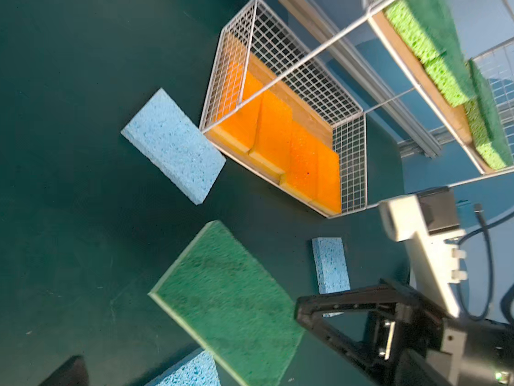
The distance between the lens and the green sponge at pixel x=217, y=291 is 24.0 cm.
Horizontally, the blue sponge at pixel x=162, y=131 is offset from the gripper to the left.
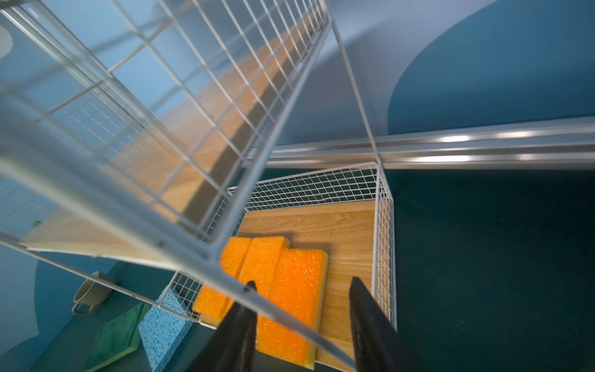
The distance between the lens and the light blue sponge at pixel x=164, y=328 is 35.6 cm.
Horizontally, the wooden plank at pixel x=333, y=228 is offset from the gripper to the right.
